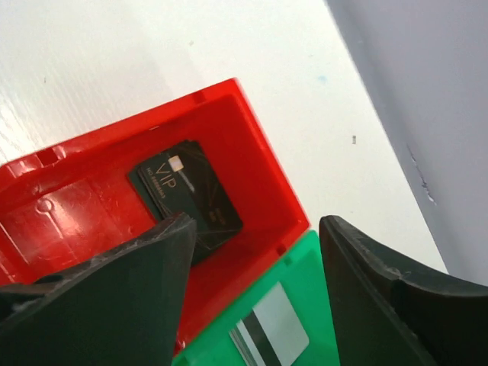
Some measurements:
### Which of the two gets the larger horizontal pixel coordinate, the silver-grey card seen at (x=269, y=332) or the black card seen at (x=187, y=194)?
the silver-grey card

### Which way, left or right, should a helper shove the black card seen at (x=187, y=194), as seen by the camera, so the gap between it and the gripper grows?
left

